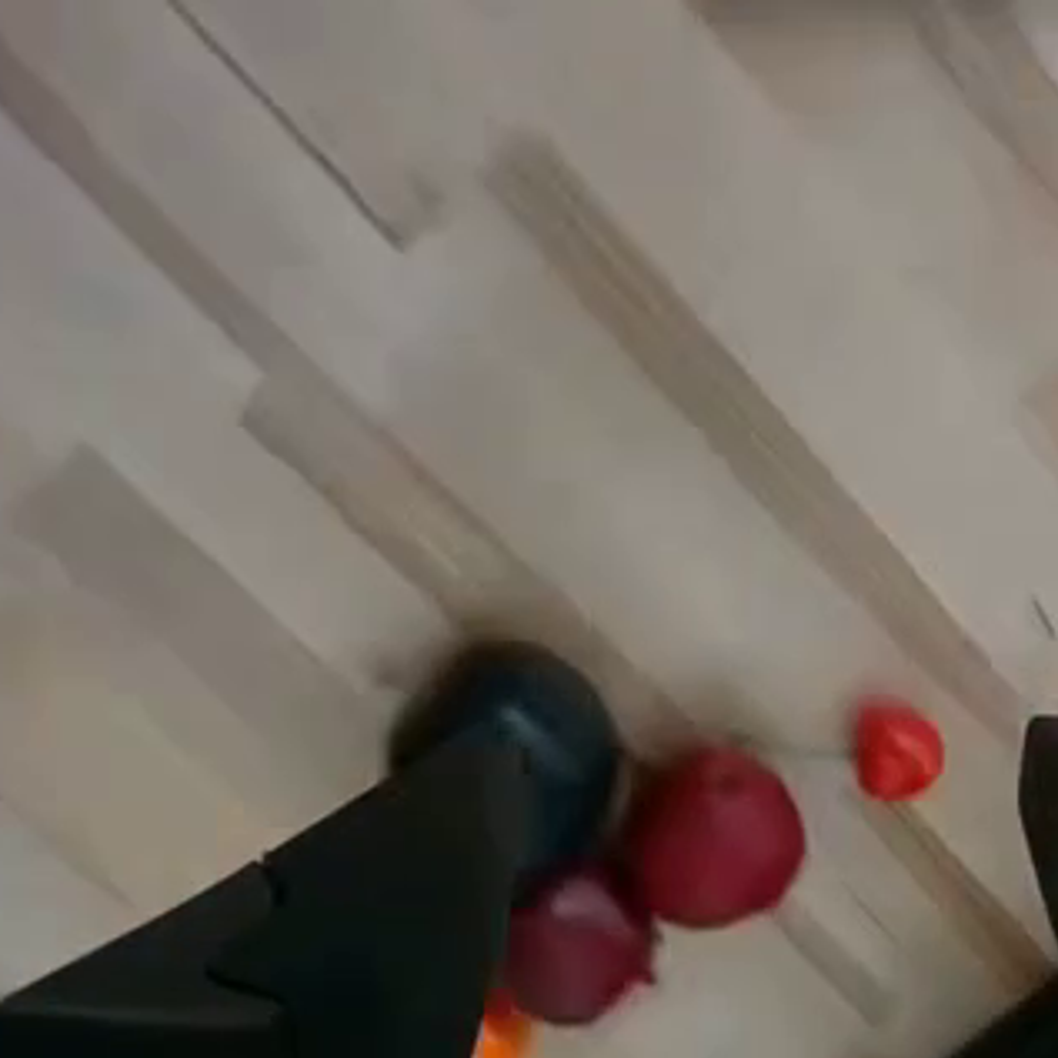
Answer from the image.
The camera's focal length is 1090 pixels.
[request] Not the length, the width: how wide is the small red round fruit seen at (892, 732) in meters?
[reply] around 0.023 metres
